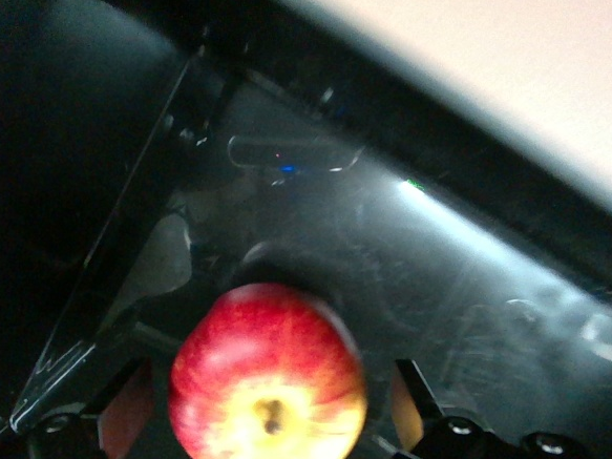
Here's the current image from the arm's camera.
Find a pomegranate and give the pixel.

Not found.

How much distance separates the camera from the point at (471, 401)? (in centimetres) Roughly is fine.

20 cm.

Find the glossy box floor. Give the pixel, then the depth in centimetres.

(430, 288), 19 cm

Point to an apple.

(268, 393)

